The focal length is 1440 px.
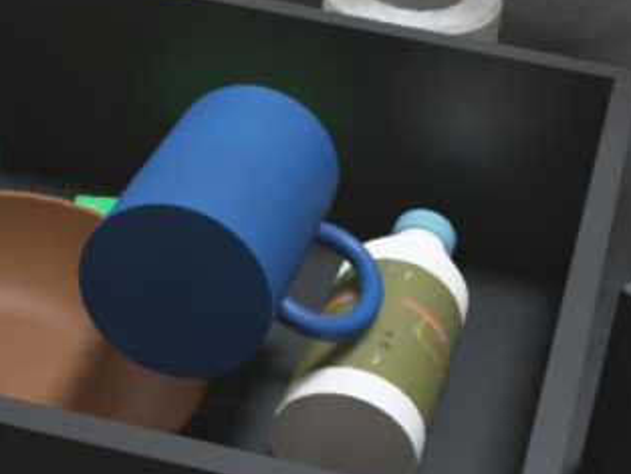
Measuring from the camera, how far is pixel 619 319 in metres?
0.563

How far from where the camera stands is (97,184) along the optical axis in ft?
2.484

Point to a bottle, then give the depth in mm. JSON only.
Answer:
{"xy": [382, 368], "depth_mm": 562}

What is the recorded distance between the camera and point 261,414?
2.043ft

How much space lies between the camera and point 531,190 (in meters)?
0.686

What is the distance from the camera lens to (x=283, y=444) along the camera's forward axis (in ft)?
1.873

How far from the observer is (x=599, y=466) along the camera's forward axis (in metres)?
0.603
